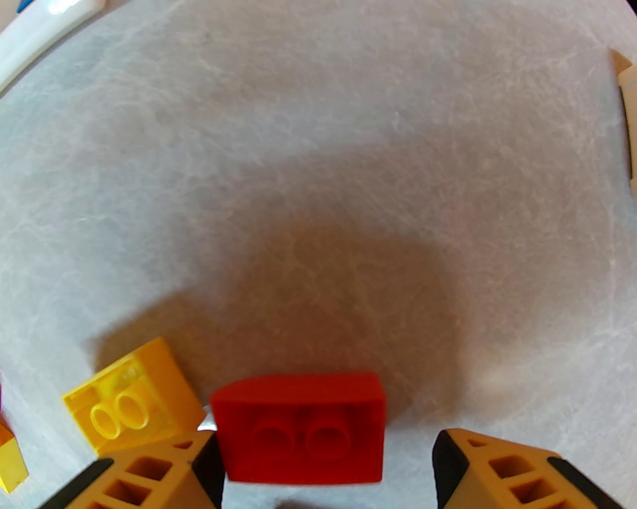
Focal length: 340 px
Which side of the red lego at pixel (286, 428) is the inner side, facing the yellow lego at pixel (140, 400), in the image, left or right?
left

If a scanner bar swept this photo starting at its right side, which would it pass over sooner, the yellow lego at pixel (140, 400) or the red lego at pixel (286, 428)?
the red lego

